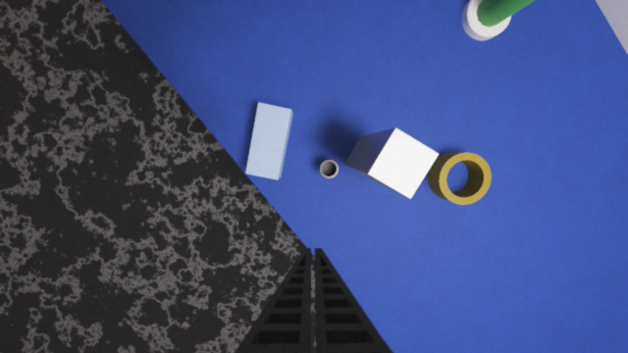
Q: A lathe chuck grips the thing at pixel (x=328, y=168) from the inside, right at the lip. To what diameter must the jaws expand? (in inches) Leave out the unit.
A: 1.2
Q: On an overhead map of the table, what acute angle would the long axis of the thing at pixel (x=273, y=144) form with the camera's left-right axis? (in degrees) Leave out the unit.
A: 78
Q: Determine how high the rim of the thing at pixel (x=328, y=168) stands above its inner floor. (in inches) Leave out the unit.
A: 1.7
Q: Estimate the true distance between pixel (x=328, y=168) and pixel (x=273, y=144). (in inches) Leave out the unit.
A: 5.1
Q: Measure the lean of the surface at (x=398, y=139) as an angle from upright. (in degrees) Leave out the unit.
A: 90
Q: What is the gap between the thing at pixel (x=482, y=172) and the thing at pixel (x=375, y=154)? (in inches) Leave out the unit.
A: 4.0
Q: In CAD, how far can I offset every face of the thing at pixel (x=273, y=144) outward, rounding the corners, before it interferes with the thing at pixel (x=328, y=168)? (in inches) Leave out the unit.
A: 3.0
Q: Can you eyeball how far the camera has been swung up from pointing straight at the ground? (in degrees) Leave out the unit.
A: 6
